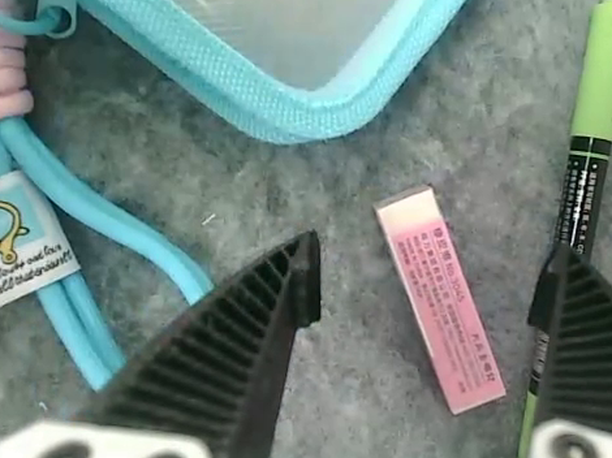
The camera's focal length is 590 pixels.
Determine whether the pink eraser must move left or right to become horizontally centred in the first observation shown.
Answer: Left
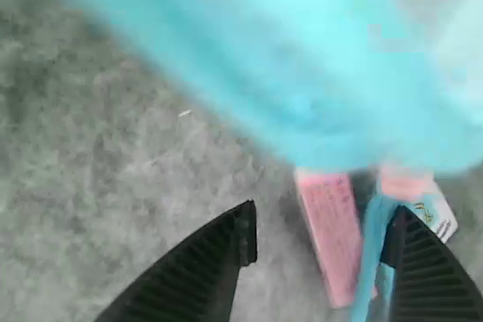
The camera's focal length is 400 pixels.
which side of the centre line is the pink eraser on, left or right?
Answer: Right
